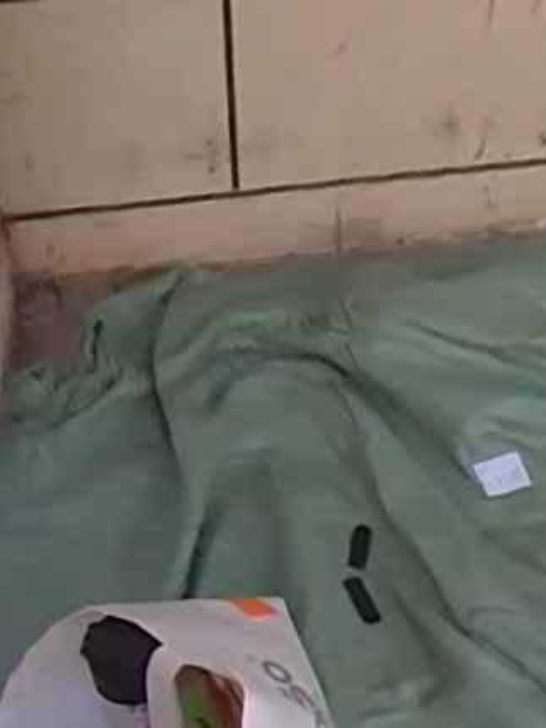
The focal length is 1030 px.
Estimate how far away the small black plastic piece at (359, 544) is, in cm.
108.0
